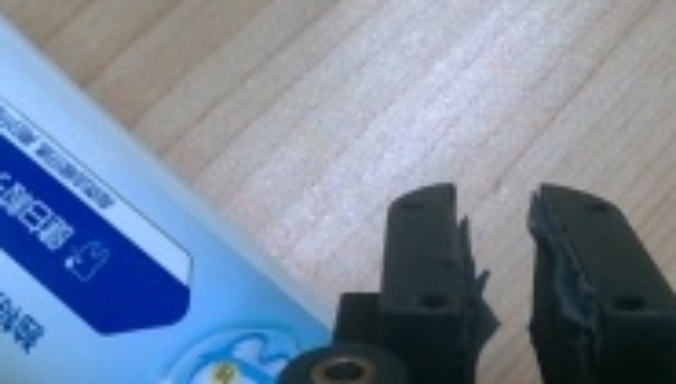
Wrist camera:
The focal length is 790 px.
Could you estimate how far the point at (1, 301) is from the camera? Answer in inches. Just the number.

4

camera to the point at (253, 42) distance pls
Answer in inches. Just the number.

6

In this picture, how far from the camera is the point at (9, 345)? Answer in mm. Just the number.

99

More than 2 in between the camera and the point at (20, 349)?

Yes.

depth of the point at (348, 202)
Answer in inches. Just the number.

5

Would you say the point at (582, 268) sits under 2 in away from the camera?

No.

